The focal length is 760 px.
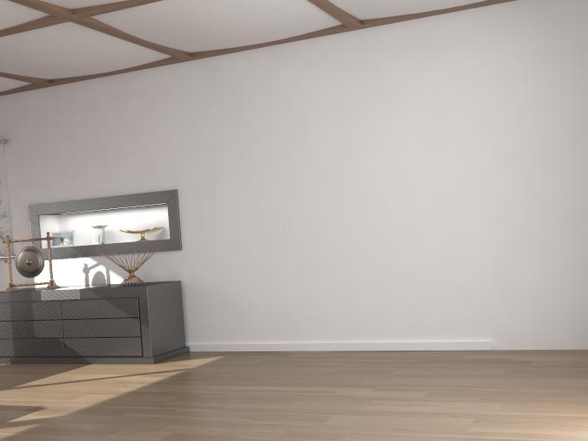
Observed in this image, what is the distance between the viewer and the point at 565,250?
516cm

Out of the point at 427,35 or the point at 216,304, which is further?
the point at 216,304

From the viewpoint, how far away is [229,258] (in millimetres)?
6181

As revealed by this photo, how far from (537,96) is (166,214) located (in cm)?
326

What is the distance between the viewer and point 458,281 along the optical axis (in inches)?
214

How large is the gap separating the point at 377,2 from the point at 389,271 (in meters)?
1.96

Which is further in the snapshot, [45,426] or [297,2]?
[297,2]

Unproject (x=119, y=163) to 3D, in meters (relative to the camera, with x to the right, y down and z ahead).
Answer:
(-1.52, -0.50, 6.60)

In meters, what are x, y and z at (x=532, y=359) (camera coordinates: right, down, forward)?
(1.54, 0.90, 4.89)

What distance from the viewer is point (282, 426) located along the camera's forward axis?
364 centimetres

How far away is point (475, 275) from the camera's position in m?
5.39

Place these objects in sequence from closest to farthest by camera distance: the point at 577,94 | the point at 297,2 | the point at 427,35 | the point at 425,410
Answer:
the point at 425,410
the point at 297,2
the point at 577,94
the point at 427,35

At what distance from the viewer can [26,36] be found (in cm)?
504

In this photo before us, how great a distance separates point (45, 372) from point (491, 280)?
3425 mm

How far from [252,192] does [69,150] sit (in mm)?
1870

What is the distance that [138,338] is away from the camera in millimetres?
5872

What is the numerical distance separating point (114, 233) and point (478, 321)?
3.39 m

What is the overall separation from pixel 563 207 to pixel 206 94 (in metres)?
2.93

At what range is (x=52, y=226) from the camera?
711 cm

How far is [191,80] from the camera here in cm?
630

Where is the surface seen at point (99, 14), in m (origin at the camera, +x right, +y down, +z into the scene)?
(-1.20, -1.27, 4.69)

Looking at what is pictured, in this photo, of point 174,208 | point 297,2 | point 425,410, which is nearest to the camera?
point 425,410

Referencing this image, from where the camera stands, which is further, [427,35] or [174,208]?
[174,208]
